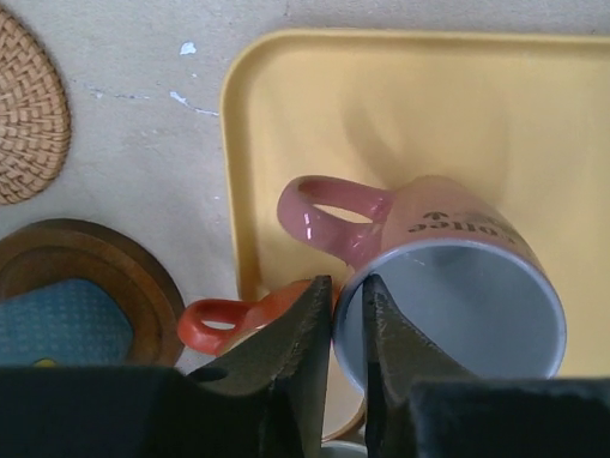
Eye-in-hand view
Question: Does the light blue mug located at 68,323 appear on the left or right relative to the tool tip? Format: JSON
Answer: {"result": "left"}

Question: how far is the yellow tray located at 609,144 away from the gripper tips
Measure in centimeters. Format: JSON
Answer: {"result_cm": 13.3}

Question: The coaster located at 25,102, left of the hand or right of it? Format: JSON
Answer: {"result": "left"}

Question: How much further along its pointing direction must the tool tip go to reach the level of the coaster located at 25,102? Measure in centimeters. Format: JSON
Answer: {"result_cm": 9.3}

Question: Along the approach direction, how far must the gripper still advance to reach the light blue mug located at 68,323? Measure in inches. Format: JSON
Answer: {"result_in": 0.7}

